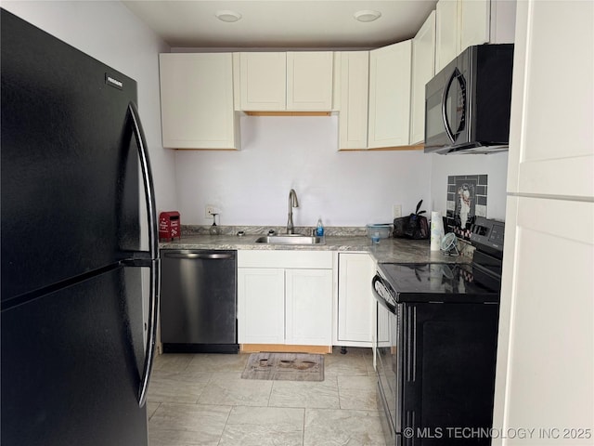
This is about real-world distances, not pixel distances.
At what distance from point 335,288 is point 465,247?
3.11ft

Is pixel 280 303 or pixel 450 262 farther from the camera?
pixel 280 303

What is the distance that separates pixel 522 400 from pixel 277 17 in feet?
8.46

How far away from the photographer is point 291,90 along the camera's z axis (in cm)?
304

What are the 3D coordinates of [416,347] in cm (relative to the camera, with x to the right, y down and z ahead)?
(48, 50, 163)

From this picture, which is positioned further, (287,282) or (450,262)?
(287,282)

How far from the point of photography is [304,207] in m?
3.44

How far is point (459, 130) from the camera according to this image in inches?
64.5

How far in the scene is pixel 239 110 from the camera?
3.07m

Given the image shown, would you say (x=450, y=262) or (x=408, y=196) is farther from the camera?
(x=408, y=196)

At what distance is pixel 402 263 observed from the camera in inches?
87.2

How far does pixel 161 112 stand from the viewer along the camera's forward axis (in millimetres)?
3109

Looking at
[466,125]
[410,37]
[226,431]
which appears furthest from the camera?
[410,37]

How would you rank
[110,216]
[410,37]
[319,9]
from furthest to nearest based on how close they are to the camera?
[410,37] → [319,9] → [110,216]

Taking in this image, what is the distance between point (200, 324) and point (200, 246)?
0.58 meters

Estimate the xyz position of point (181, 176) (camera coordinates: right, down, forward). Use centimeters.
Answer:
(-98, -40, 344)

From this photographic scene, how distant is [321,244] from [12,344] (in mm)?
2300

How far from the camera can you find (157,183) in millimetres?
3072

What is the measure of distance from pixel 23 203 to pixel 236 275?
221 centimetres

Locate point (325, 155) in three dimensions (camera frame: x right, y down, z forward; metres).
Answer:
(0.24, -0.56, 3.39)

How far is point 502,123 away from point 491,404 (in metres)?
1.11

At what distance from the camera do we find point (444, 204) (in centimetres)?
297

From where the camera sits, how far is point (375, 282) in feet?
6.91
